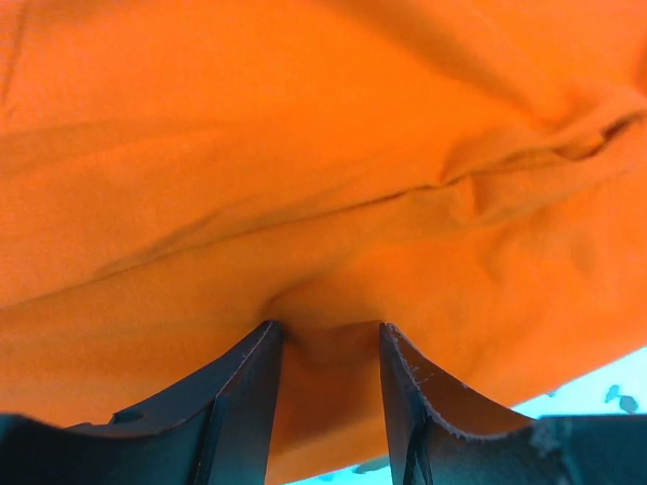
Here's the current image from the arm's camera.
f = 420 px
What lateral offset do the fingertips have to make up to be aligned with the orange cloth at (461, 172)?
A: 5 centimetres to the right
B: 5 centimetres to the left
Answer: A
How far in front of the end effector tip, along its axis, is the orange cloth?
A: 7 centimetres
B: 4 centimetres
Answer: B
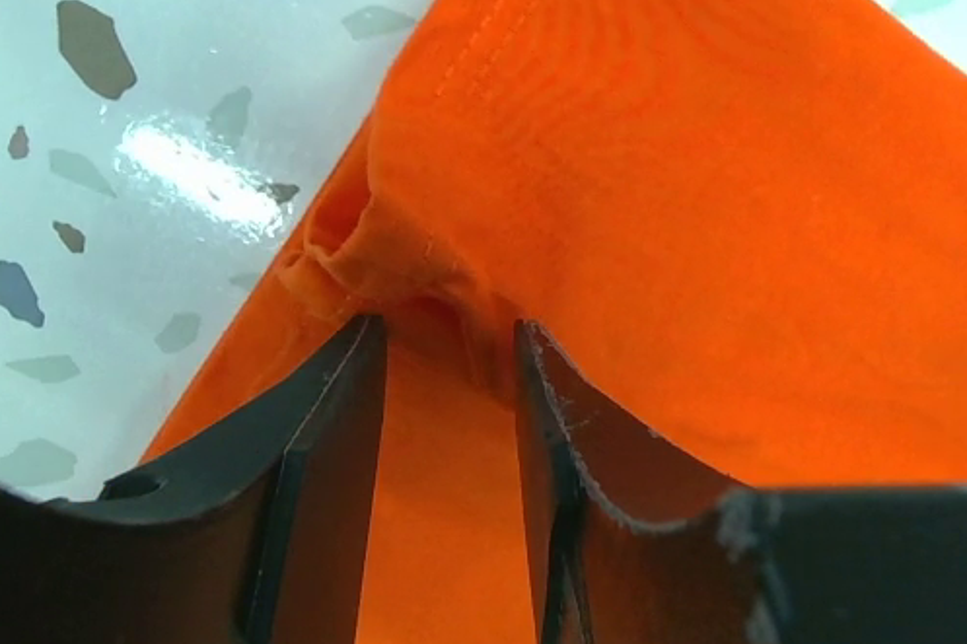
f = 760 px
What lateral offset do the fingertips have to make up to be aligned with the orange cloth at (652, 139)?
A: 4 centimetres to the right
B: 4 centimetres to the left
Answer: A
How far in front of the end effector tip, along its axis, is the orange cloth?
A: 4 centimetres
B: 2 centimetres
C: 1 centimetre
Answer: A
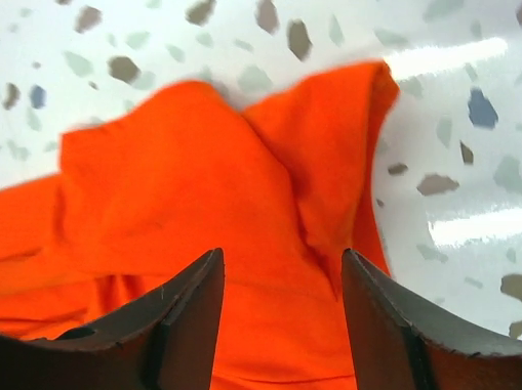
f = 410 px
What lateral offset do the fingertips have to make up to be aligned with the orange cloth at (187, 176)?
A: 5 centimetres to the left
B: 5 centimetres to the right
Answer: A
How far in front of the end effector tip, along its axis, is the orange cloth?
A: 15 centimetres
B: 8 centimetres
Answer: B
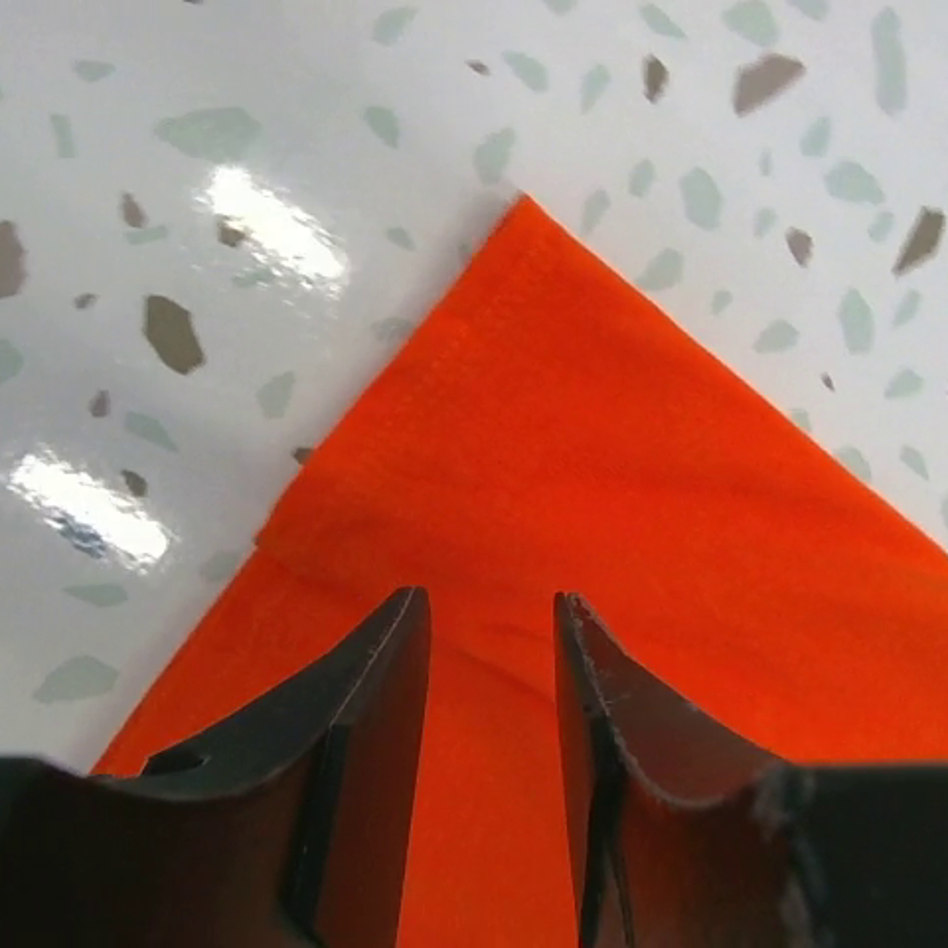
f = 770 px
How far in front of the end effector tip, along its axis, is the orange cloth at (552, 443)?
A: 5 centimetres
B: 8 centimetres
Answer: B
